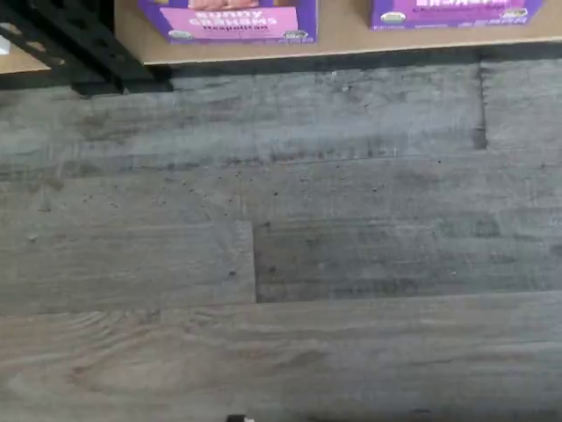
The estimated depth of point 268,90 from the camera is 21.9 inches.
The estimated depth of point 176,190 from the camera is 22.0 inches.
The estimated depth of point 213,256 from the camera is 21.6 inches.
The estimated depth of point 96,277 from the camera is 22.0 inches.
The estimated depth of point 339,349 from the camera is 20.9 inches.
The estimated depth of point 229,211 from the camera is 21.7 inches.
